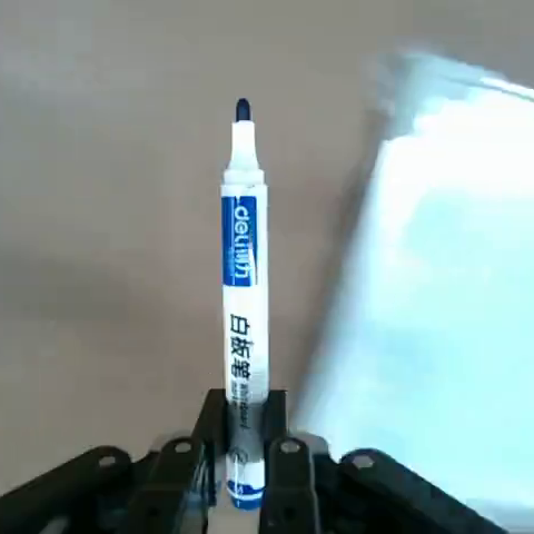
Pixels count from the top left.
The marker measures 1.4 cm across.
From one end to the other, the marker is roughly 13.1 cm.
